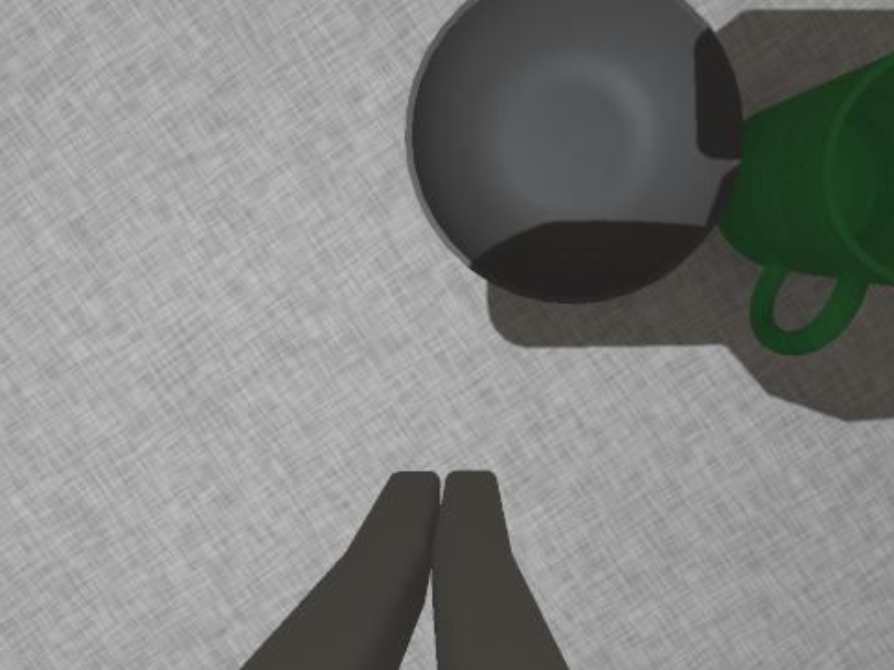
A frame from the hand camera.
To point the jaws dead-on at the bowl near (574, 131), how much should they move horizontally and vertically in the tool frame?
=> right: 50mm, then up: 100mm
Should you shift left or right to be lined up with pixel (720, 208)?
=> right
How far should you strafe to line up with pixel (652, 424)?
=> right: 91mm
In the wrist cam, what up/down offset separates the end effector's pointing axis from pixel (720, 208)?
=> up: 62mm
Distance the end effector must still advance to come level with the bowl near (574, 131)?
=> 191mm
